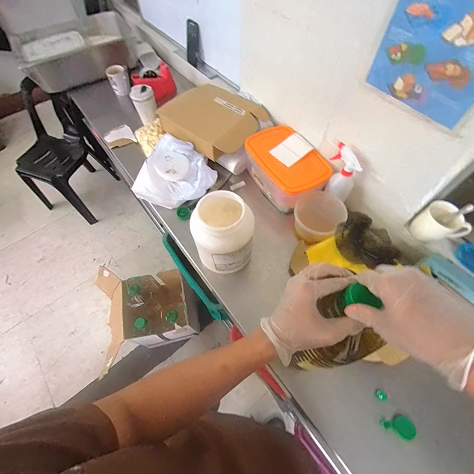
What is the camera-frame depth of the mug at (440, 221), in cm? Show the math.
Edge pixels: (408, 230), (469, 223)
Actual size parallel to the image plane ≈ 16.2 cm
Apparent size = sqrt((469 - 408)^2 + (230 - 223)^2) = 61 px
Focal length ≈ 240 px
Depth = focal length * actual size / apparent size = 240 * 16.2 / 61 = 63.7 cm
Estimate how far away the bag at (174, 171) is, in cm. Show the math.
Edge pixels: (191, 144), (150, 203)
Actual size parallel to the image plane ≈ 24.0 cm
Apparent size = sqrt((191 - 150)^2 + (203 - 144)^2) = 72 px
Depth = focal length * actual size / apparent size = 240 * 24.0 / 72 = 80.0 cm
